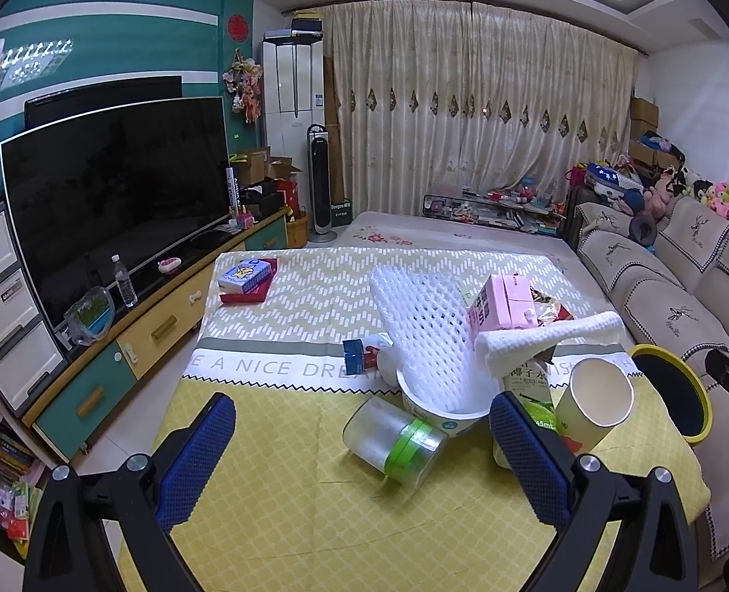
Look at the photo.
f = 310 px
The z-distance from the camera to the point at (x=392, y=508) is 0.20 meters.
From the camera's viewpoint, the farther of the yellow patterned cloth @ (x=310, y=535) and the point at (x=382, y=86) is the point at (x=382, y=86).
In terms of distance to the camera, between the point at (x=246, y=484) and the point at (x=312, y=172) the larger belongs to the point at (x=312, y=172).
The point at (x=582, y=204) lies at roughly 1.86 meters from the camera.
